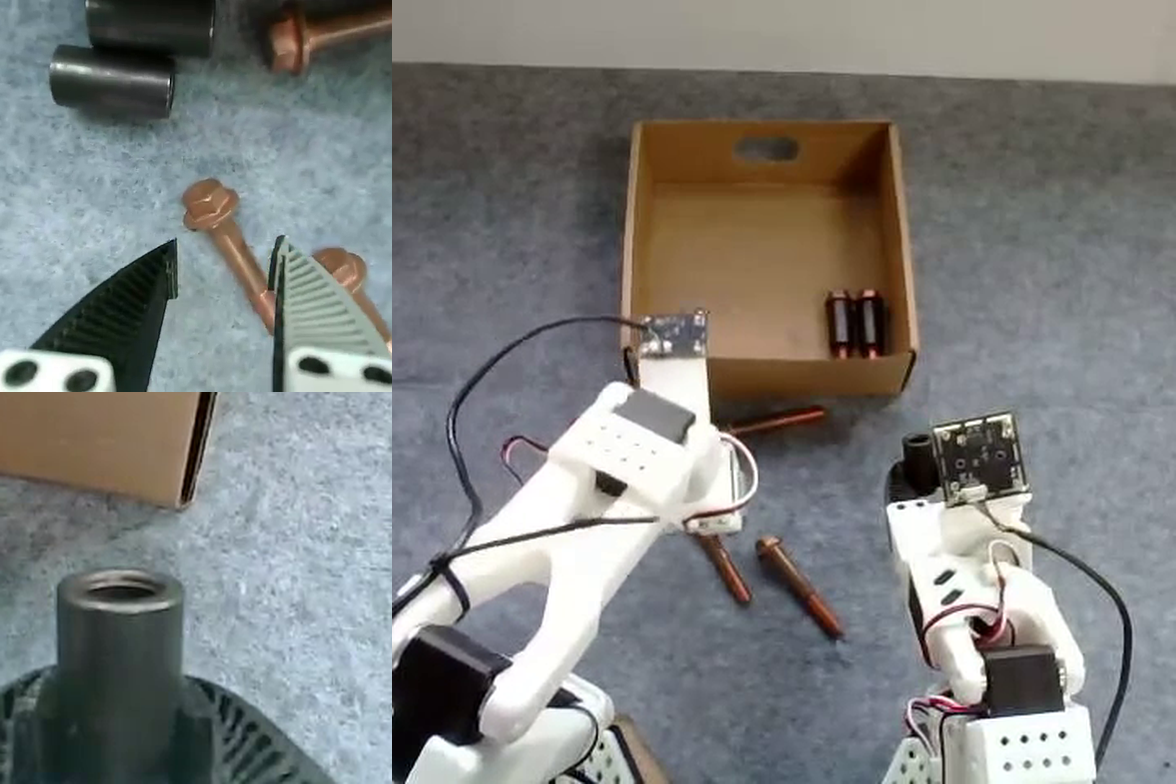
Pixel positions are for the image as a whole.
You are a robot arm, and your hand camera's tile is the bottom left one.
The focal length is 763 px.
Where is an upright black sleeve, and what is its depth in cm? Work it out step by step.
Location: (118, 658)
Opposite edges: (57, 699), (179, 699)
Apparent span = 179 - 57 = 122 px
True span ~ 1.8 cm
Distance from the camera = focal length * true span / apparent span = 763 * 1.8 / 122 = 11.3 cm
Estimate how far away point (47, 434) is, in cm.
18.1
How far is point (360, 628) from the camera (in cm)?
19.2
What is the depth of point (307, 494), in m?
0.21
